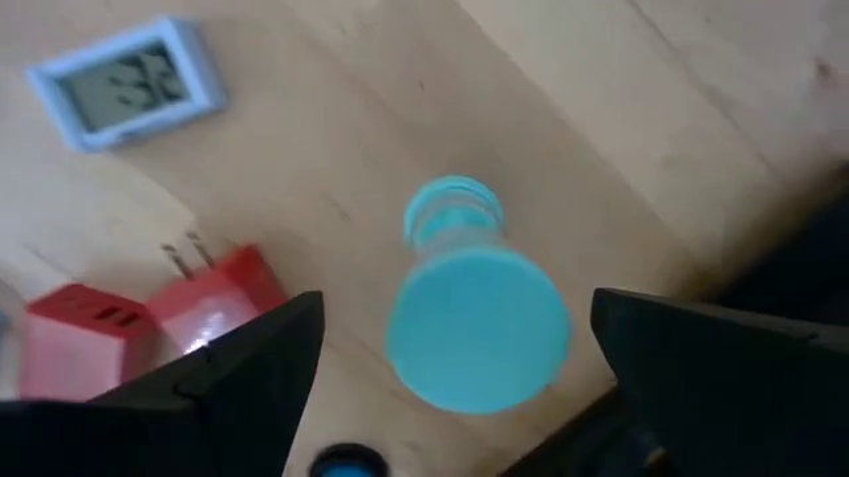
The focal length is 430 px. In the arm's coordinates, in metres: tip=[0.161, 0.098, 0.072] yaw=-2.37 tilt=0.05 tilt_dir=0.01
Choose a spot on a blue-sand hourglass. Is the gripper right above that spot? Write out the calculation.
Blue-sand hourglass: at (479, 319)
Where the gripper would land: (464, 310)
Error right in the picture ≈ 0.002 m
Error up in the picture ≈ 0.008 m, after correcting for the viewing angle (in raw pixels, the point is below the landing spot)
Picture right, in the arm's axes = (cos(yaw), sin(yaw)) = (cos(-2.37), sin(-2.37)) = (-0.717, -0.697)
Picture up, in the arm's axes = (-sin(yaw), cos(yaw)) = (0.697, -0.717)
Move = error right × picture right + error up × picture up = 0.002 × (-0.717, -0.697) + 0.008 × (0.697, -0.717) = (0.004, -0.007) m
New position = tip + move = (0.161, 0.098) + (0.004, -0.007) = (0.165, 0.091) m
Length of the move = √(0.004² + (-0.007)²) = 0.008 m
Lined up (within 0.02 m)? 0.008 < 0.02, so yes
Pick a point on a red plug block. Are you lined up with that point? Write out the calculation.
Red plug block: at (222, 296)
Where the gripper would land: (464, 310)
Error right in the picture ≈ -0.096 m
Error up in the picture ≈ -0.027 m, after correcting for the viewing angle (in raw pixels, the point is above the landing spot)
Picture right, in the arm's axes = (cos(yaw), sin(yaw)) = (cos(-2.37), sin(-2.37)) = (-0.717, -0.697)
Picture up, in the arm's axes = (-sin(yaw), cos(yaw)) = (0.697, -0.717)
Move = error right × picture right + error up × picture up = -0.096 × (-0.717, -0.697) + (-0.027) × (0.697, -0.717) = (0.050, 0.086) m
New position = tip + move = (0.161, 0.098) + (0.050, 0.086) = (0.211, 0.184) m
Length of the move = √(0.050² + 0.086²) = 0.099 m
Lined up (within 0.02 m)? 0.099 ≥ 0.02, so no
